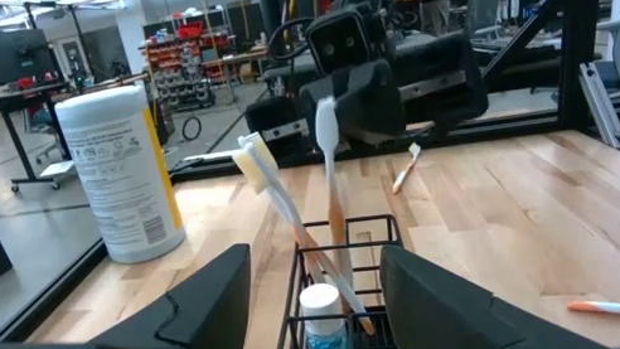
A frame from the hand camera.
Q1. Which is nearest the camera out of point (x=581, y=262) and point (x=594, y=161)? Format: JSON
A1. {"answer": "point (x=581, y=262)"}

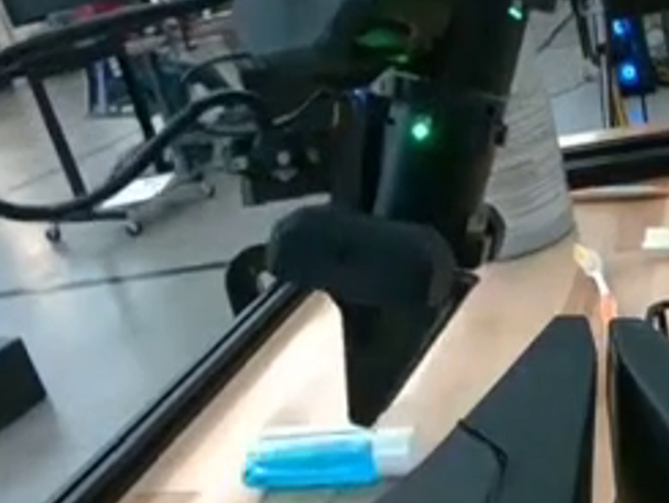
Q2. Which is nearest the camera out of point (x=301, y=334) and point (x=632, y=463)? Format: JSON
A2. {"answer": "point (x=632, y=463)"}

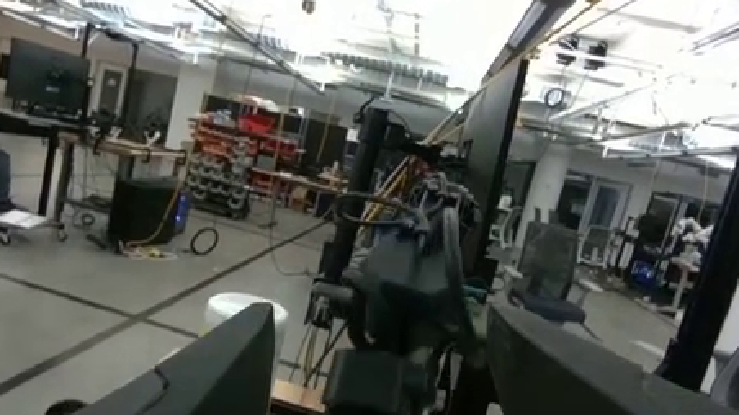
Q3. Which is nearest the camera out of point (x=188, y=56) and point (x=2, y=247)? Format: JSON
A3. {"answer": "point (x=2, y=247)"}

